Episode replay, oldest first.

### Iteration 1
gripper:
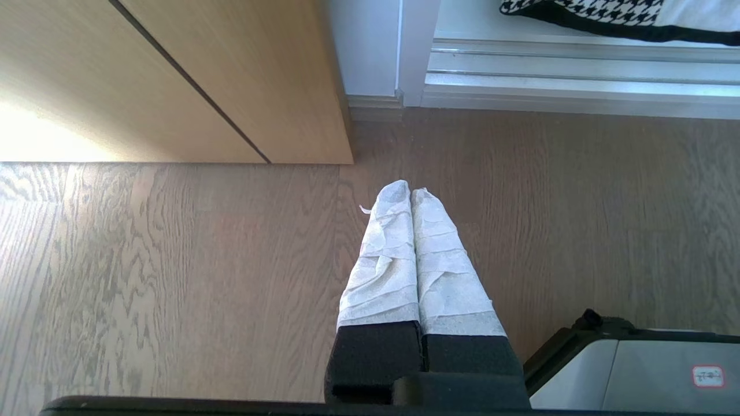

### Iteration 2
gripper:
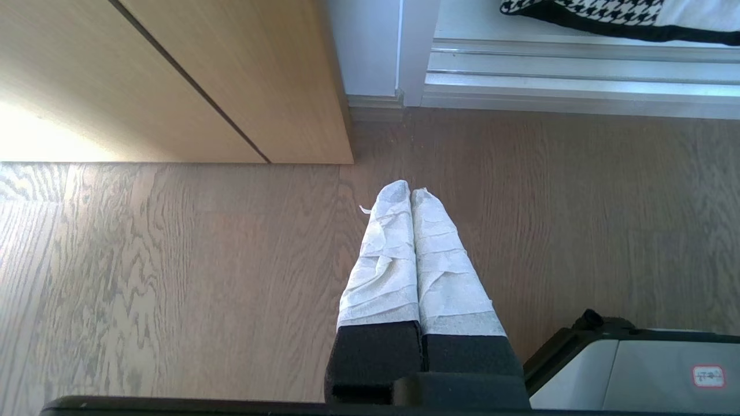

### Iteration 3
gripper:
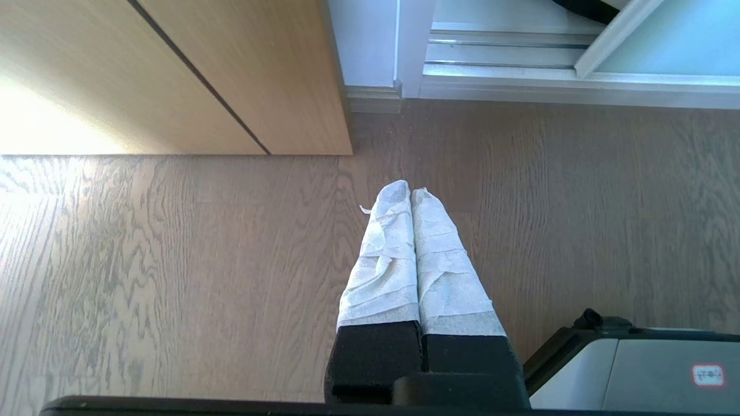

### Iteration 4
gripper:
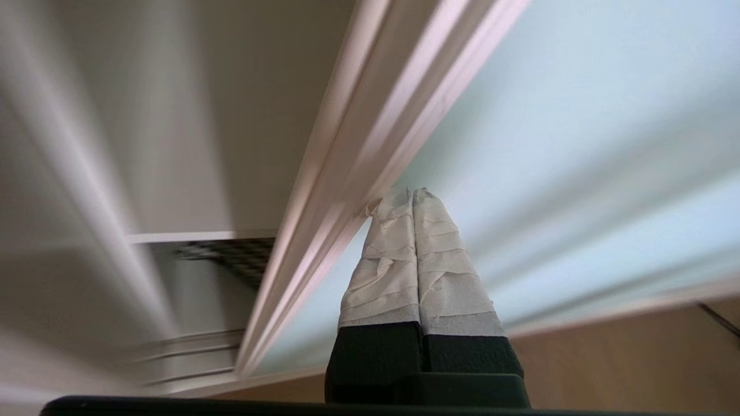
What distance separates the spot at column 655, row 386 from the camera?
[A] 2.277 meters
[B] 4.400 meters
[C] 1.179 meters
[C] 1.179 meters
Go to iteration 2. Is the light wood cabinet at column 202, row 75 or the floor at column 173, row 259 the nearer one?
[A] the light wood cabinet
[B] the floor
[A] the light wood cabinet
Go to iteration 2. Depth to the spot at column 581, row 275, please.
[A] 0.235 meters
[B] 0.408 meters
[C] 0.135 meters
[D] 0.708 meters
[D] 0.708 meters
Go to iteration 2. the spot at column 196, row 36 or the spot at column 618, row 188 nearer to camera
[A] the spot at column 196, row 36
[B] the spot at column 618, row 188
[A] the spot at column 196, row 36
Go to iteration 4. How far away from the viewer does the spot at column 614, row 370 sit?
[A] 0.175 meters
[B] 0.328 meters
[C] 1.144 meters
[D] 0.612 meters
[C] 1.144 meters
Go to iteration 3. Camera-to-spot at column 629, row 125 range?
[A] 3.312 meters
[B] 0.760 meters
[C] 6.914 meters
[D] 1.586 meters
[B] 0.760 meters
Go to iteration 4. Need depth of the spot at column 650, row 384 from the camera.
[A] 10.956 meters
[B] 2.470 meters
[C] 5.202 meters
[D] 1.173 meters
[D] 1.173 meters
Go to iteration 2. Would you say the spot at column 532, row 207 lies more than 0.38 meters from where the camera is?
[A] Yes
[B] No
[A] Yes
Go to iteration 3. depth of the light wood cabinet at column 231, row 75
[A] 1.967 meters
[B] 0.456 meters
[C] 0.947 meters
[B] 0.456 meters
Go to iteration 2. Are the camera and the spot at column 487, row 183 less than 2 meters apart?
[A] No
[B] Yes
[B] Yes
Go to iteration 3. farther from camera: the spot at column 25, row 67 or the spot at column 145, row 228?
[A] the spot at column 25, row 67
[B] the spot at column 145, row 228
[B] the spot at column 145, row 228
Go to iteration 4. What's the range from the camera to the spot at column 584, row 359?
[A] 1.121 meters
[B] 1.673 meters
[A] 1.121 meters
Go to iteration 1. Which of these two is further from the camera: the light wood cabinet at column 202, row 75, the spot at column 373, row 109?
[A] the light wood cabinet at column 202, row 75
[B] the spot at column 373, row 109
[B] the spot at column 373, row 109
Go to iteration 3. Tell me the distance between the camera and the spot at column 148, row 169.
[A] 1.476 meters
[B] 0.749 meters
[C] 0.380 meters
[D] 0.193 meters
[B] 0.749 meters
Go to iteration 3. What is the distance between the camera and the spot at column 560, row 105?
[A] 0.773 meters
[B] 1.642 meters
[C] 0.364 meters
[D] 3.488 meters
[A] 0.773 meters
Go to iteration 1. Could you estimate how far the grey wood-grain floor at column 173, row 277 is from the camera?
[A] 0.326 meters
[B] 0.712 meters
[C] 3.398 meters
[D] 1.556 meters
[B] 0.712 meters
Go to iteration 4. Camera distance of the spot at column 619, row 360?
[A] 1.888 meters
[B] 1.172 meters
[B] 1.172 meters
